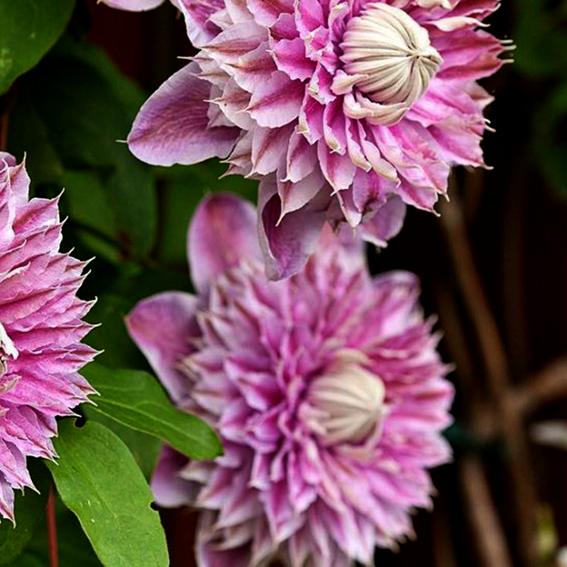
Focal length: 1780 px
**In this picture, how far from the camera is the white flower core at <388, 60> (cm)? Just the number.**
49.4

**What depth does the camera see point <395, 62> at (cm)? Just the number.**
49.4

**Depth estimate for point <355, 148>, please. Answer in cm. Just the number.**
49.9

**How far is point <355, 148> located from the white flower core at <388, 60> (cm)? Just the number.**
2.6

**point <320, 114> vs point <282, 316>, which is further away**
point <282, 316>

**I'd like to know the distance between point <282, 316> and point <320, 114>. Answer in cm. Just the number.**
13.0

